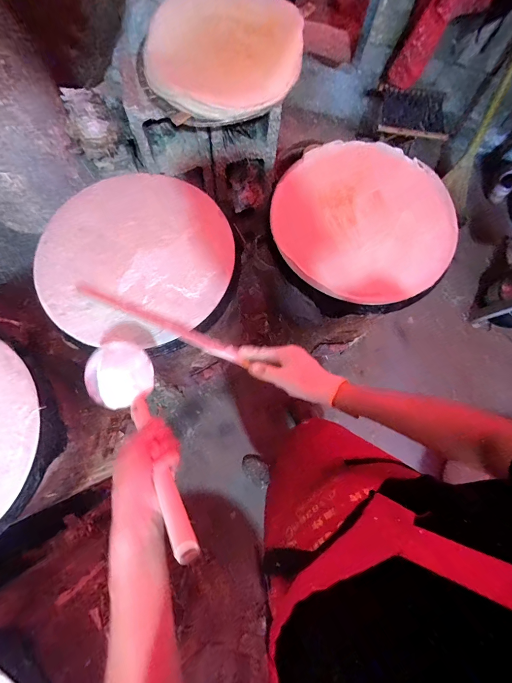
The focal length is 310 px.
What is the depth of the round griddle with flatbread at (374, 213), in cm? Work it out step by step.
Edges: (269, 221), (457, 221)
True size ≈ 37.9 cm
Size in pixels = 457 − 269 = 188 px
Distance from the camera = focal length × true size / size in pixels = 310 × 37.9 / 188 = 62.5 cm
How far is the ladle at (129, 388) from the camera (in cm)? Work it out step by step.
Edges: (122, 341), (181, 565)
True size ≈ 27.9 cm
Size in pixels = √((181 − 122)² + (565 − 341)²) = 232 px
Distance from the camera = focal length × true size / size in pixels = 310 × 27.9 / 232 = 37.3 cm
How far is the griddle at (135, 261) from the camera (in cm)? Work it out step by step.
Edges: (33, 260), (235, 259)
True size ≈ 38.2 cm
Size in pixels = √((235 − 33)² + (260 − 259)²) = 202 px
Distance from the camera = focal length × true size / size in pixels = 310 × 38.2 / 202 = 58.6 cm
